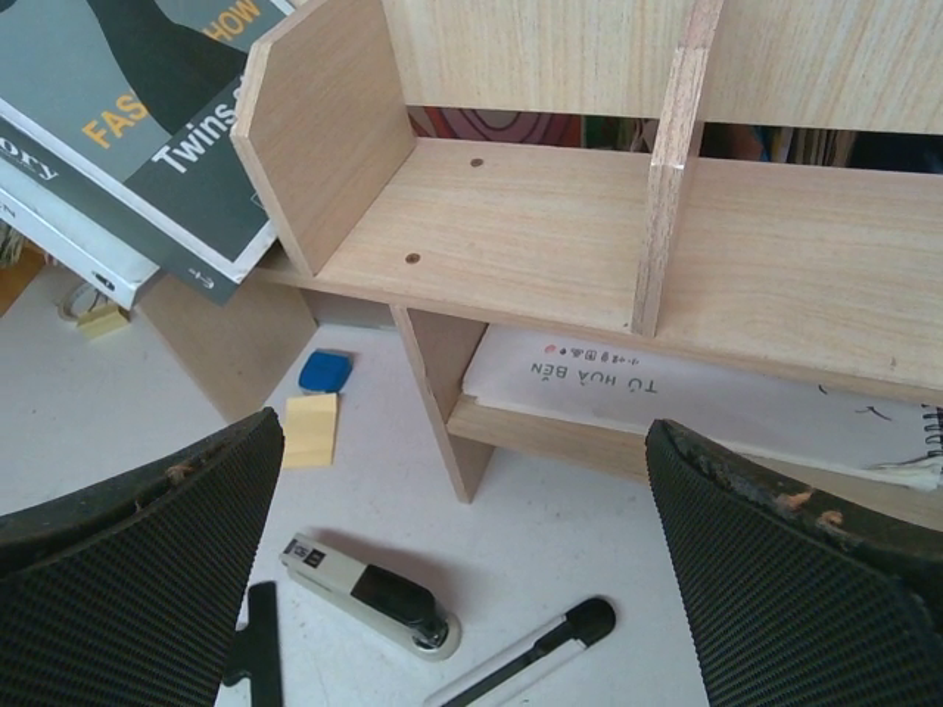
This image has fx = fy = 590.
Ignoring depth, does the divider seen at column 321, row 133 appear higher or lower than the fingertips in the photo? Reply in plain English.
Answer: In the photo, the divider seen at column 321, row 133 appears higher than the fingertips.
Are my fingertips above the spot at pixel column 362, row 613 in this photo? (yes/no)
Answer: Yes.
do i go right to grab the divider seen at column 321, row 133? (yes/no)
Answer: No
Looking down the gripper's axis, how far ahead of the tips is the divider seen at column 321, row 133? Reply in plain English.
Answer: Ignoring sideways offset, the divider seen at column 321, row 133 is ahead of the fingertips along the gripper's axis by 0.205 metres.
